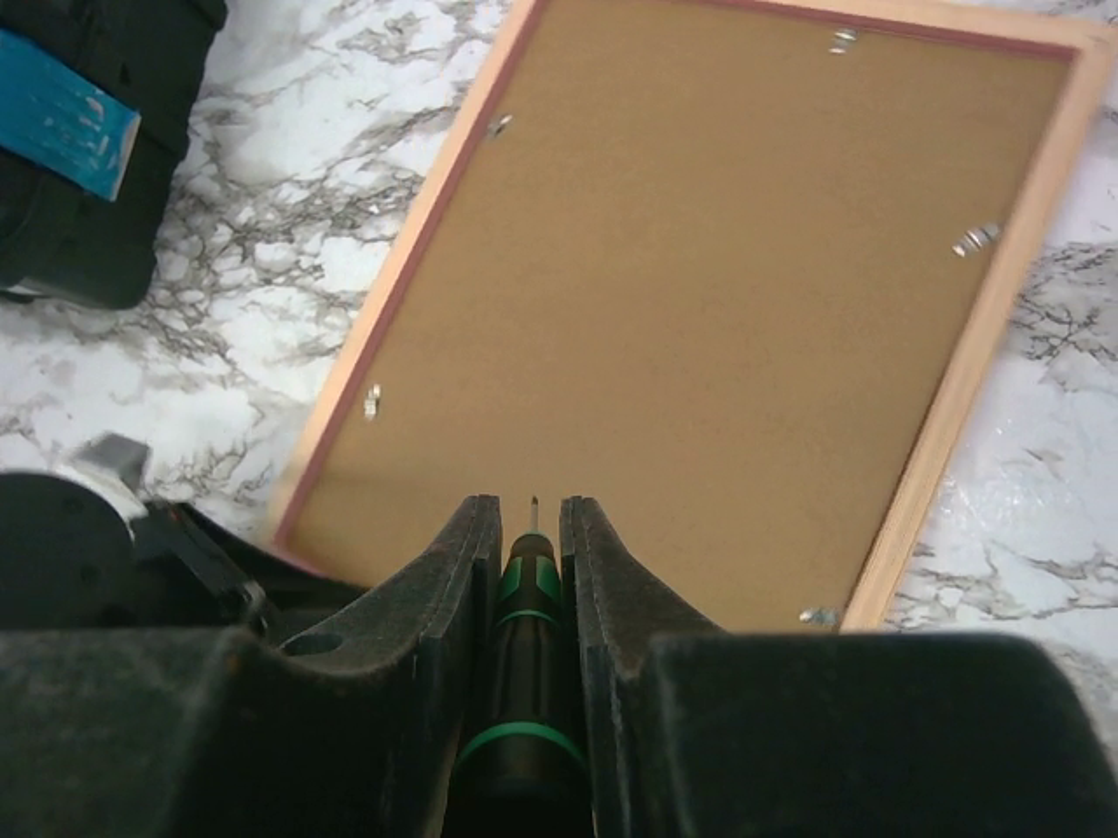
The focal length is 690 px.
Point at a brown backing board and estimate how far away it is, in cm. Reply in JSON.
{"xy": [692, 309], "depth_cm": 38.2}
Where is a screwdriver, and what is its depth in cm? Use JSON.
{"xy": [521, 772], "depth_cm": 7.7}
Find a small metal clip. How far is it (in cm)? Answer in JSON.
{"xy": [975, 236], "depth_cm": 34.5}
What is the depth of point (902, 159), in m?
0.365
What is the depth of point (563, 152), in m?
0.422
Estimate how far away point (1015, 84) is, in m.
0.355
